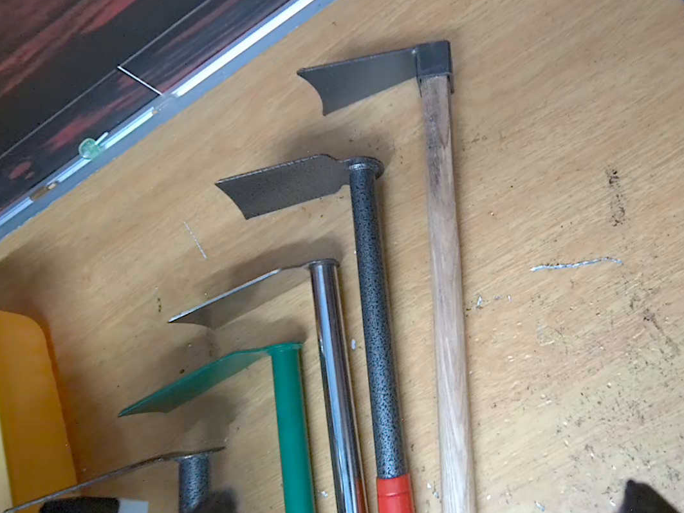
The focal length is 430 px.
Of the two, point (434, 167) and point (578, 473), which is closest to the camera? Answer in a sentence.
Point (578, 473) is closer.
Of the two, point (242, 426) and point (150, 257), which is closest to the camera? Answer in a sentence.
Point (242, 426) is closer.
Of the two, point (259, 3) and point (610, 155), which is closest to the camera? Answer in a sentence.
Point (610, 155) is closer.
